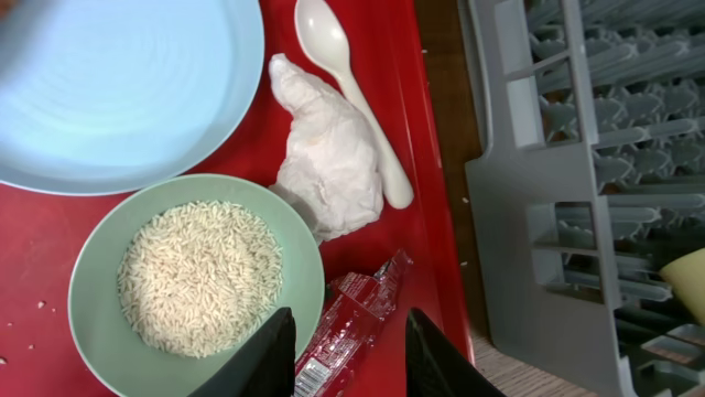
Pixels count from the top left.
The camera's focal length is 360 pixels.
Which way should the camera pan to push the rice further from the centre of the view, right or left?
Right
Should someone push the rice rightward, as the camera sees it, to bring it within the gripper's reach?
Yes
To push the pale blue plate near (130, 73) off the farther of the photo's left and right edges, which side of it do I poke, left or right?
Left
